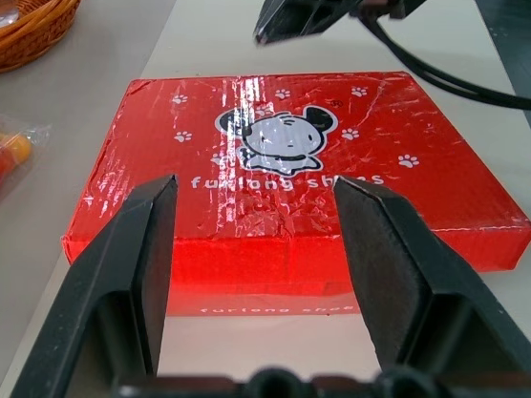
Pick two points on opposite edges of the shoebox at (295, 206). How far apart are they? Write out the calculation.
True size ≈ 15.4 cm
Endpoints: (293, 75), (298, 313)
Size in pixels = √((298 − 293)² + (313 − 75)²) = 238 px
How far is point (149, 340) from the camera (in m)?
0.07
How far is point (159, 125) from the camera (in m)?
0.23
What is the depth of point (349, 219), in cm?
9.4
